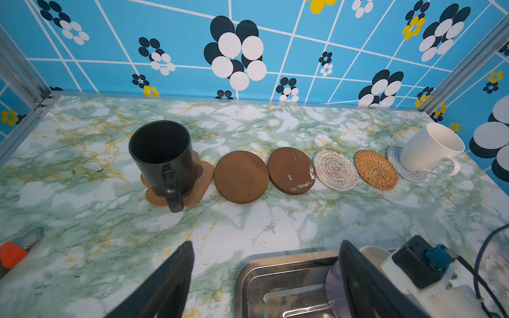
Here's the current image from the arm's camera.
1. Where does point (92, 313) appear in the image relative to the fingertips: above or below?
Below
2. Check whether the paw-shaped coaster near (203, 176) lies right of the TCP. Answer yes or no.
No
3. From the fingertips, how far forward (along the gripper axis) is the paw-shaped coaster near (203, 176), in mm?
227 mm
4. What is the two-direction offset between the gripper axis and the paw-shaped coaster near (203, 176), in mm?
Left by 117 mm, then down by 115 mm
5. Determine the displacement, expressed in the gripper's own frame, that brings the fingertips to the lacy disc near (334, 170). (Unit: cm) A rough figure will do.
Right by 16 cm, then down by 14 cm, then forward by 28 cm
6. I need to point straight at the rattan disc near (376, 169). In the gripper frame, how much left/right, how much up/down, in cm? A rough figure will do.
Right by 28 cm, then down by 15 cm
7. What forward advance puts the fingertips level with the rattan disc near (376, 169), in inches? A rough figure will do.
12 in
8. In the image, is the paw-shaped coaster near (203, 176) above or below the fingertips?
Above
